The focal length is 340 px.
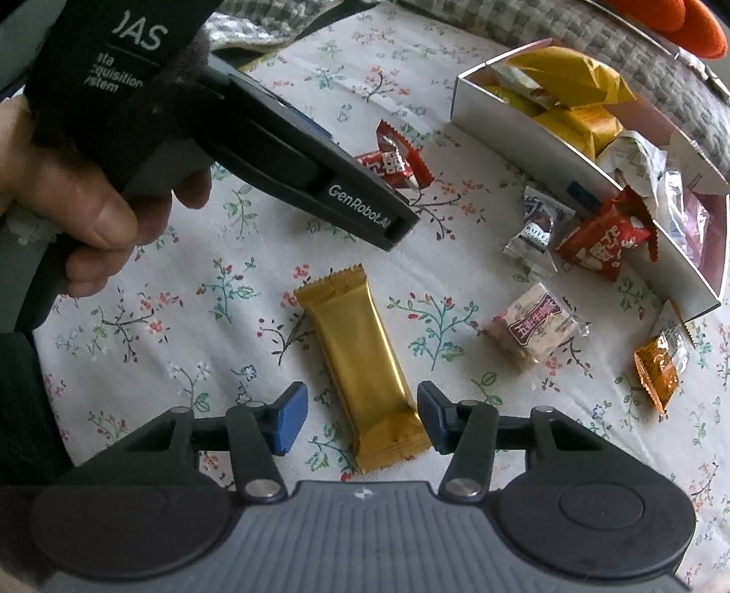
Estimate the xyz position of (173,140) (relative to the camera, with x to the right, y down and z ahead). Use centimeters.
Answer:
(-5.2, -4.6, 7.4)

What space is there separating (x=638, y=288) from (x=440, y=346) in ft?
0.518

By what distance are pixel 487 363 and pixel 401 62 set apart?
0.945ft

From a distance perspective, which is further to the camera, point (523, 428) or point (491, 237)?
point (491, 237)

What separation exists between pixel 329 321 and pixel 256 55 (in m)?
0.311

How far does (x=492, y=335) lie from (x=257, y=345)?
0.435 ft

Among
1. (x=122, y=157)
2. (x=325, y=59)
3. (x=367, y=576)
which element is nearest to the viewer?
(x=367, y=576)

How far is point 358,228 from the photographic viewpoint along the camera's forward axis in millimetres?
115

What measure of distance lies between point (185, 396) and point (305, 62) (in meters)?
0.317

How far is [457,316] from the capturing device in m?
0.187

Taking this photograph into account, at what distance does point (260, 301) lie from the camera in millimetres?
192

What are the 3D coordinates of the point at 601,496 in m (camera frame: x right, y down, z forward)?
(0.045, 0.035, 0.045)

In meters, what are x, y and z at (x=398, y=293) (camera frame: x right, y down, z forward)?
(0.021, -0.009, 0.192)

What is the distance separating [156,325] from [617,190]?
0.307m

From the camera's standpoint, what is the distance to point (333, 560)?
0.130ft

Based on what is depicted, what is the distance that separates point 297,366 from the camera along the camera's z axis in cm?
17.9

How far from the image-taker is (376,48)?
10.86 inches

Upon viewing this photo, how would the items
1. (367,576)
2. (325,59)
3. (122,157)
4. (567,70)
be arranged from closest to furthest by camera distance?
(367,576)
(122,157)
(567,70)
(325,59)

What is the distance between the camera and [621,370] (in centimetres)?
16.6

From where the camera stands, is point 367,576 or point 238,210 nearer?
point 367,576

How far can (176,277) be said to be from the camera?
198 millimetres

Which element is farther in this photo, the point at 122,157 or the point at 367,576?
the point at 122,157

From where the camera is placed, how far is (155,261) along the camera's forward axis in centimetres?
20.2
